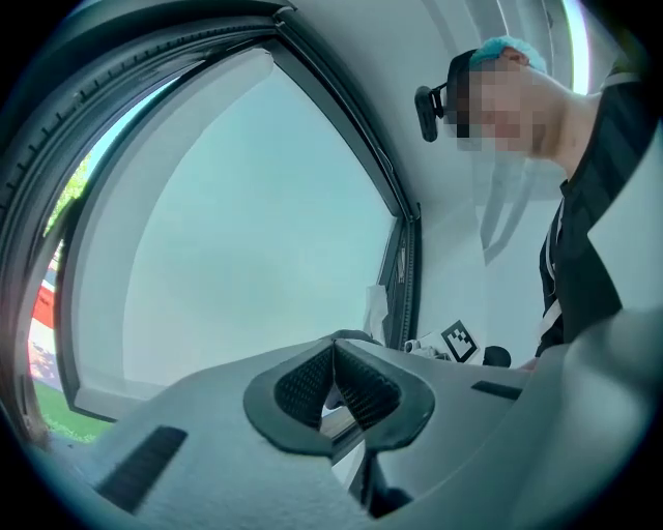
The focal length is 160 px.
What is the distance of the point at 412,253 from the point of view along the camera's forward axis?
60.7cm

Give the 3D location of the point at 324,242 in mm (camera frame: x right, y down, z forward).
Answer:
(-17, -53, 390)

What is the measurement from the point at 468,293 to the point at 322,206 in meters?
0.593

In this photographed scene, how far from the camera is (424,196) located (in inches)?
24.69

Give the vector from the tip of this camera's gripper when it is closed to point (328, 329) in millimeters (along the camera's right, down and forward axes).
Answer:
(-16, 139, 325)

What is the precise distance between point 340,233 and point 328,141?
25.4cm

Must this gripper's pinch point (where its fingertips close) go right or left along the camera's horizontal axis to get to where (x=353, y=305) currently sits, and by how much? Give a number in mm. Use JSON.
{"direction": "right", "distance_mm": 67}

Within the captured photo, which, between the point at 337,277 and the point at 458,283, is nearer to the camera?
the point at 337,277

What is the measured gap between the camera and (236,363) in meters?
0.065

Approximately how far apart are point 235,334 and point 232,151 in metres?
0.326

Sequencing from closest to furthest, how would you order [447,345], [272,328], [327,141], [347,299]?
[447,345] < [272,328] < [327,141] < [347,299]

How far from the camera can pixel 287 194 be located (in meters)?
0.298

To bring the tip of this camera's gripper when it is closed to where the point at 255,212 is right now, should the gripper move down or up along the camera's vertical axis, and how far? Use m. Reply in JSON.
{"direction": "up", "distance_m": 0.145}

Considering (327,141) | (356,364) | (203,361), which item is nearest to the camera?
(356,364)

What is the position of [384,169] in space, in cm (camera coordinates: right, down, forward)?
(16.2, -28.9, 42.1)

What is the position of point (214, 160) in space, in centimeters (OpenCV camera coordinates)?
(-18.8, -16.6, 19.0)

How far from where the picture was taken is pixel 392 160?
1.332 ft

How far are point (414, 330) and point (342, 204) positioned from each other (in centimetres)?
53.0

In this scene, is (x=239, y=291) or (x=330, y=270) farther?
(x=330, y=270)

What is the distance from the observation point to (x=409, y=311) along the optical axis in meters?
0.545

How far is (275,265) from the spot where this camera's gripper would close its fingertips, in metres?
0.229

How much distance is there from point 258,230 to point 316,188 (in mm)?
173

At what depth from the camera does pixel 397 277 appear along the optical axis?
61.4cm

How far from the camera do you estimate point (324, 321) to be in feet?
1.377

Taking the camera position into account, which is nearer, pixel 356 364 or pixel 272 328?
pixel 356 364

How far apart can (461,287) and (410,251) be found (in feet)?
0.812

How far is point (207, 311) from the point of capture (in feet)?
0.694
